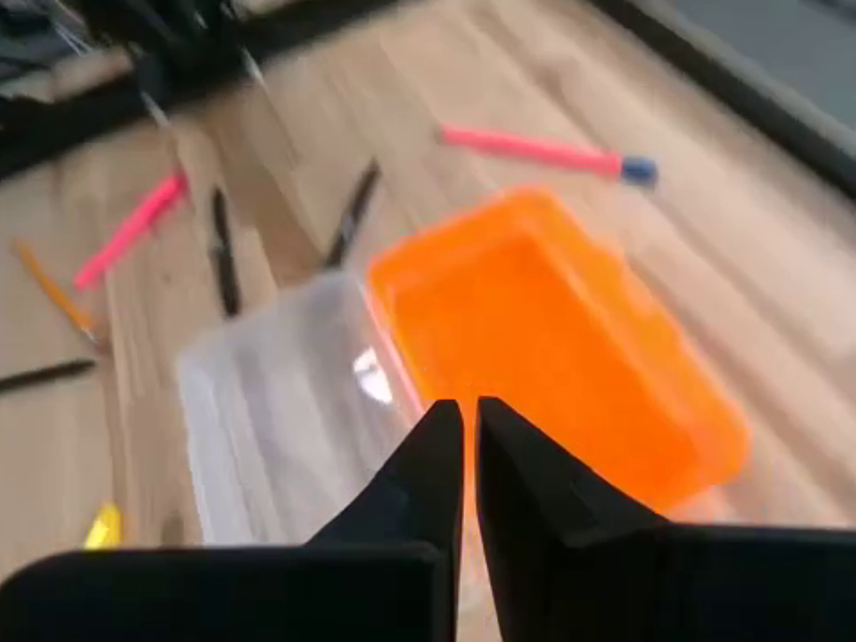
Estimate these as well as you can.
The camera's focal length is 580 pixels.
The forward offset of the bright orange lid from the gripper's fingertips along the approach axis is 9.8 inches.
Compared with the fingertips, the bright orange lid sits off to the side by 2.4 inches to the right.
